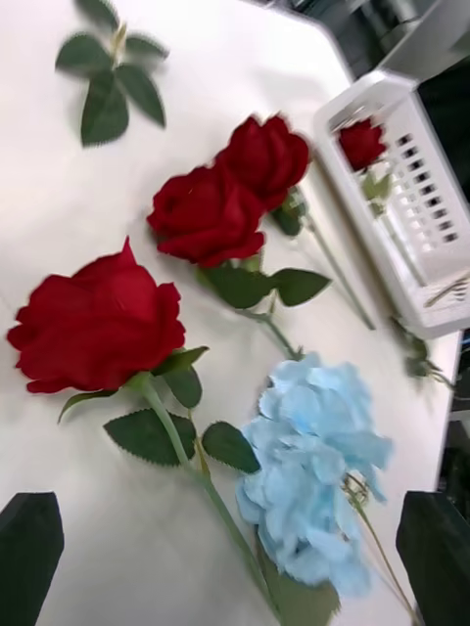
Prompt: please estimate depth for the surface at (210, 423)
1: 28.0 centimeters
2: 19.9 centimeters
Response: 1

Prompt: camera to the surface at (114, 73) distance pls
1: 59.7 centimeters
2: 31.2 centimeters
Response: 2

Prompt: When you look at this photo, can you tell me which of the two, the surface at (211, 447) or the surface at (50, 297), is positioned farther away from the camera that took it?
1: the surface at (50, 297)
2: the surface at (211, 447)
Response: 2

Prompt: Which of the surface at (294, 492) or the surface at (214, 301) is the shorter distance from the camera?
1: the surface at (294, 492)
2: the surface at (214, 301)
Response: 1

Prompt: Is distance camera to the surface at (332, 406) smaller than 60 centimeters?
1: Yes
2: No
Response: 1

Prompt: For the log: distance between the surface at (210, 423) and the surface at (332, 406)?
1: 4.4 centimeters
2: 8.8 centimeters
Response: 2

